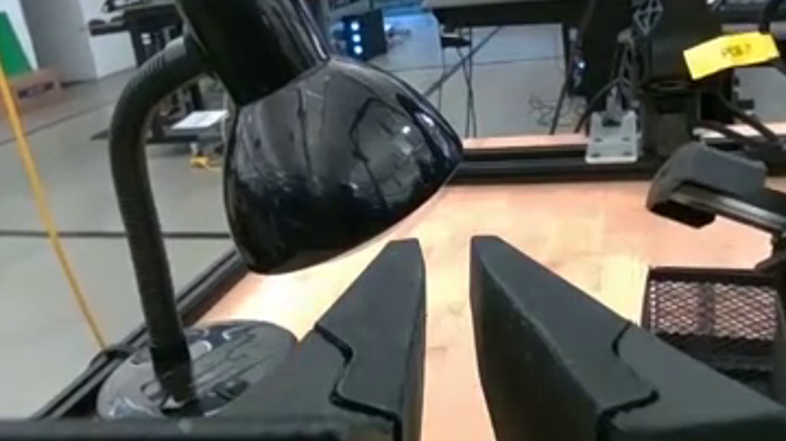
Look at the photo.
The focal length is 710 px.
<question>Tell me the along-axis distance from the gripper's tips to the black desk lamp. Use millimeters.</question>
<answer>About 214 mm along the axis.</answer>
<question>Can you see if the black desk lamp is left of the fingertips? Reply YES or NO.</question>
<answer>YES</answer>
